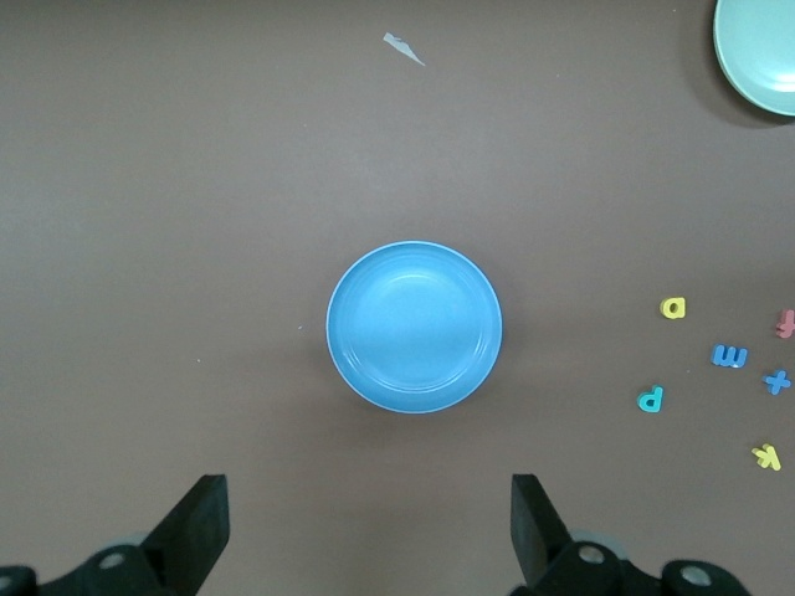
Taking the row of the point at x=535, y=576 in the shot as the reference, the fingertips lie above it.
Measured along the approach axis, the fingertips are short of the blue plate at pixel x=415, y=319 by 39.5 cm.
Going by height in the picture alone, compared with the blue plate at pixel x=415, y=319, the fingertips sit lower.
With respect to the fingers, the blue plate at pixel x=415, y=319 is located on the right.
